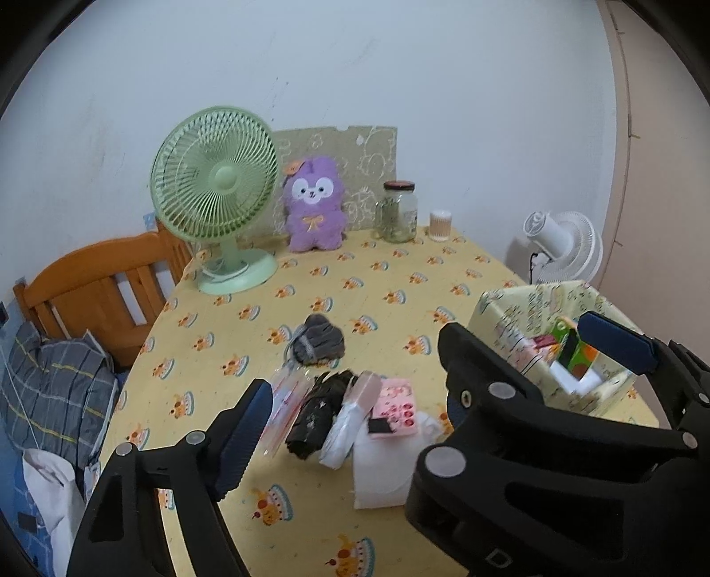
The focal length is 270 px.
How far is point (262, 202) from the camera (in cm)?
41.5
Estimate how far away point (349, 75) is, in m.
0.469
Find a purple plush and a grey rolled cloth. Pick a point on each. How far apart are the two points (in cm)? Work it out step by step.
Purple plush: pixel (314, 204), depth ~ 54.8 cm
Grey rolled cloth: pixel (320, 341), depth ~ 30.7 cm
Difference across the image ~ 26.4 cm
Depth difference = 54.8 - 30.7 = 24.1 cm
Distance = sqrt(difference across the image**2 + depth difference**2) = sqrt(26.4**2 + 24.1**2) = 35.7 cm
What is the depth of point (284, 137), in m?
0.532
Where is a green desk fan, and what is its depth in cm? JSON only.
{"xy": [218, 195], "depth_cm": 32.9}
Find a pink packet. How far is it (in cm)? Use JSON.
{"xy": [394, 407], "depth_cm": 23.8}
